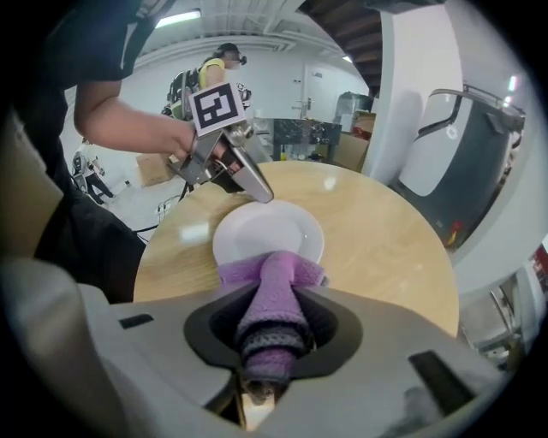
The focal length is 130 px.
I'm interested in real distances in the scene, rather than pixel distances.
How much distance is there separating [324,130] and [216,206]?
81.1cm

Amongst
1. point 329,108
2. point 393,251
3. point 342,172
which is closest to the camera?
point 393,251

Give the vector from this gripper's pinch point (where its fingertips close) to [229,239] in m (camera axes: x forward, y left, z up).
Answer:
(0.068, 0.059, 0.020)

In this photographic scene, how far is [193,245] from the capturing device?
0.175 m

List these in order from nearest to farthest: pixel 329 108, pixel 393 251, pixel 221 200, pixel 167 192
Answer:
pixel 393 251 → pixel 221 200 → pixel 167 192 → pixel 329 108

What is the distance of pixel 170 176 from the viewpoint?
1.729 meters

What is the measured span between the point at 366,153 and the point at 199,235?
3.599ft

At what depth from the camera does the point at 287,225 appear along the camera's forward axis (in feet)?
0.646

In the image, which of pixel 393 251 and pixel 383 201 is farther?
pixel 383 201

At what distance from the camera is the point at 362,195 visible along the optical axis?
269 mm

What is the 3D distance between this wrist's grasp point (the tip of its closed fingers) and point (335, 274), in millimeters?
95

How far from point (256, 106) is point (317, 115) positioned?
5.289 ft

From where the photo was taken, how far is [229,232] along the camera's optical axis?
0.183 metres

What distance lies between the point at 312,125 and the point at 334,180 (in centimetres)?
54.8

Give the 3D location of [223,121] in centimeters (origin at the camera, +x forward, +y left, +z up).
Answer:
(12.3, 5.9, 11.0)

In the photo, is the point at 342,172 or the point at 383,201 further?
the point at 342,172

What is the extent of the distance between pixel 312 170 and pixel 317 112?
3661 millimetres

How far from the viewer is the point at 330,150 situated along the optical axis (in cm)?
82.4

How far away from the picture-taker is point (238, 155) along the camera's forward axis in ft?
0.525

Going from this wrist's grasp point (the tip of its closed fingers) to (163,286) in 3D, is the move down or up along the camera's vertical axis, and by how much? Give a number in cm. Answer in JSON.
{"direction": "down", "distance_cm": 4.2}

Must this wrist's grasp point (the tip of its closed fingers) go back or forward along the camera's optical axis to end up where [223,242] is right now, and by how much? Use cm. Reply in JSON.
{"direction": "forward", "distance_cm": 6.3}

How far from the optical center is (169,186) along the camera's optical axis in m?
1.605

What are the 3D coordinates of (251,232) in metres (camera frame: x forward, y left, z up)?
(0.189, 0.036, -0.024)

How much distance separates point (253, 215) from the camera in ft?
0.691

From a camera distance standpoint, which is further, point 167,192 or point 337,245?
point 167,192

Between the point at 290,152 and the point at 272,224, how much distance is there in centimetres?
134.7

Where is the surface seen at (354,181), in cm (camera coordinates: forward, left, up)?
(31.6, -21.8, 9.5)
